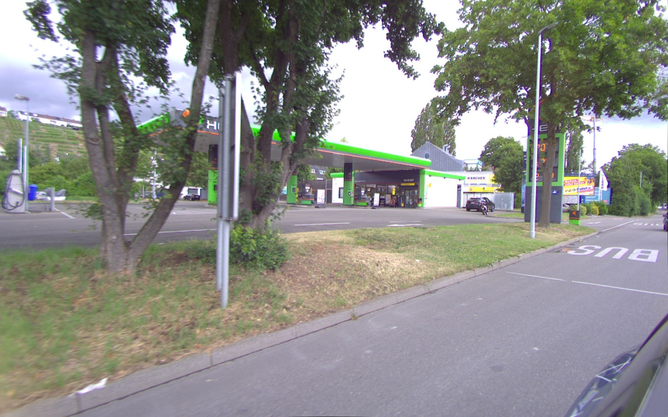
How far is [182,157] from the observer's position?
460 centimetres

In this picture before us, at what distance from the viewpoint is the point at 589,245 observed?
512 inches

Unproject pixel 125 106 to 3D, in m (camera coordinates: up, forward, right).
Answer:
(1.39, 5.10, -3.01)

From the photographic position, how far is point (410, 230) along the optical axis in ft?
37.1

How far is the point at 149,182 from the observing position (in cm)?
425

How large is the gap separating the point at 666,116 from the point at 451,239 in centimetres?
1260

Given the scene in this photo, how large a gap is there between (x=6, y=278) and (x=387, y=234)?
7.96 m

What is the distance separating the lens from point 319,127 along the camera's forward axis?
624cm

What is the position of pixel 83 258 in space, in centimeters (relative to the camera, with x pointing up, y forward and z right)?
(-79, 526, -375)

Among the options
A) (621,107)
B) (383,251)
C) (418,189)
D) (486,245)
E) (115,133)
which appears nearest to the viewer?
(115,133)

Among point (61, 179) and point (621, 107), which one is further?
point (61, 179)

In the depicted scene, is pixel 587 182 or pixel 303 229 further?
pixel 587 182

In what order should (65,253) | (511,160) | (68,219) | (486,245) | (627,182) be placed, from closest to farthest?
(65,253) → (486,245) → (68,219) → (511,160) → (627,182)

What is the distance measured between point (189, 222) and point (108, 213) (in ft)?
25.8

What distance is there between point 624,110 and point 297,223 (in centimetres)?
1604

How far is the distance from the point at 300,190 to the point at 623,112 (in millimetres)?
21596

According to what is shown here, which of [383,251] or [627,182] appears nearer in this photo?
[383,251]

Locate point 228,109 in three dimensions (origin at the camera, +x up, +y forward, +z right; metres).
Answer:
(1.04, 3.95, -1.16)

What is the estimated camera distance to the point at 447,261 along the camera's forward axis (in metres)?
7.73

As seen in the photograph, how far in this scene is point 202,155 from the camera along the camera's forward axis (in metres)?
4.67

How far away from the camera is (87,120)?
163 inches

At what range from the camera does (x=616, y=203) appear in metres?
56.1

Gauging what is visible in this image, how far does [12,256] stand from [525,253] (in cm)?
1135
